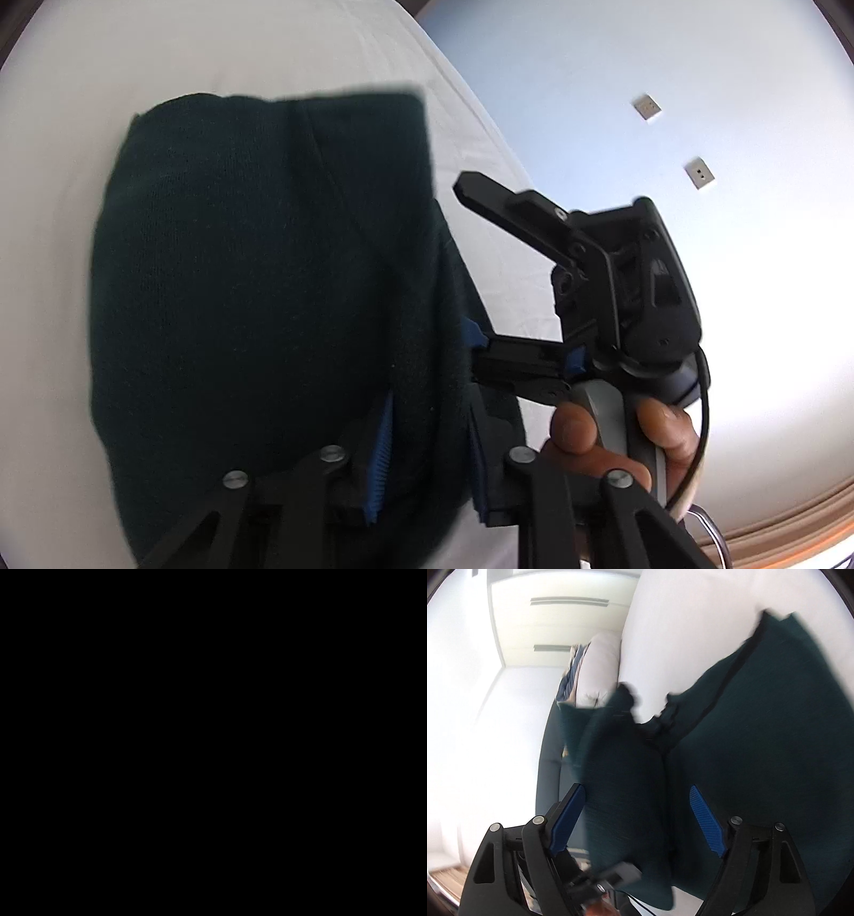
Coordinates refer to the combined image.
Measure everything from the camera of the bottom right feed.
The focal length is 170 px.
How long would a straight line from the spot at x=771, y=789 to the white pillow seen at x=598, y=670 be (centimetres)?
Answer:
102.7 centimetres.
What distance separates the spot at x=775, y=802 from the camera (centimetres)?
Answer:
9.4 centimetres.
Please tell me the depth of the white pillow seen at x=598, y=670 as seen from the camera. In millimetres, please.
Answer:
936 millimetres.
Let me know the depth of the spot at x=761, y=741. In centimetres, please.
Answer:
11.8 centimetres.
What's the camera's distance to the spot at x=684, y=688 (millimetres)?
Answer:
267 millimetres.
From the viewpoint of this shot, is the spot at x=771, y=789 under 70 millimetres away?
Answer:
No.
